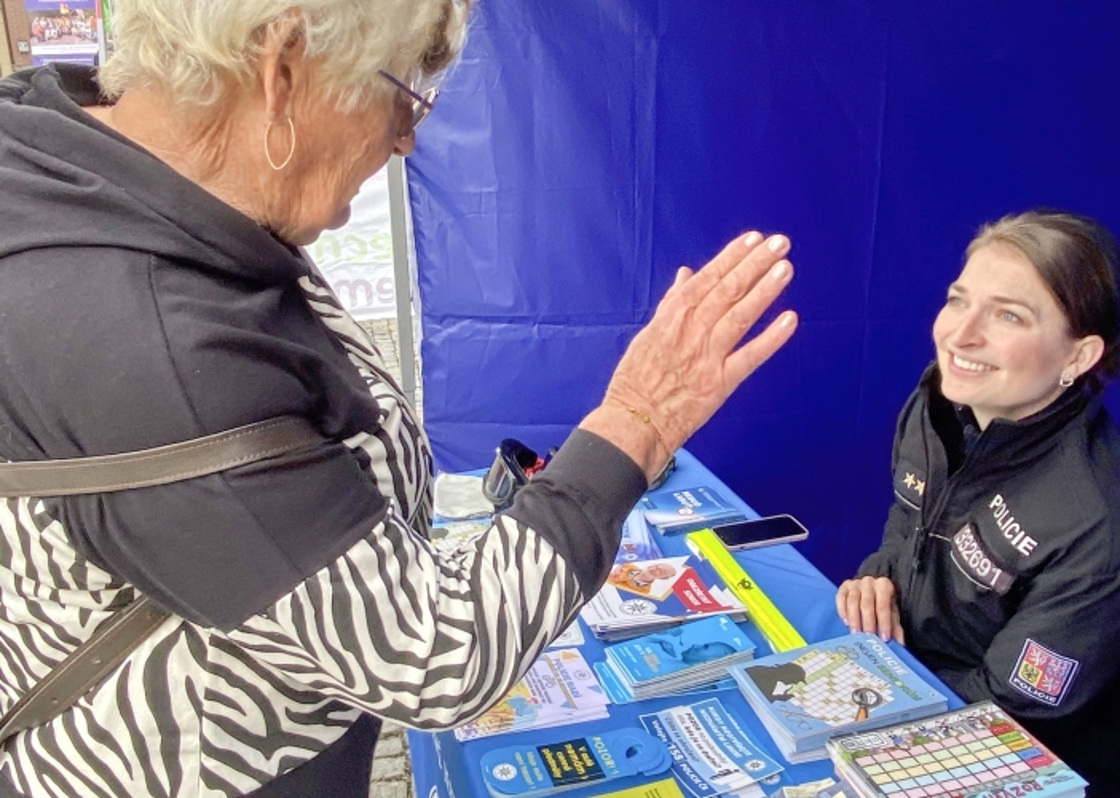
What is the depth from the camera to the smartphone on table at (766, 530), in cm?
183.7
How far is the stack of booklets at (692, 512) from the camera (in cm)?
195.5
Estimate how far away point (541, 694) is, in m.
1.313
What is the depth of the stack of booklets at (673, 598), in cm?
157.3
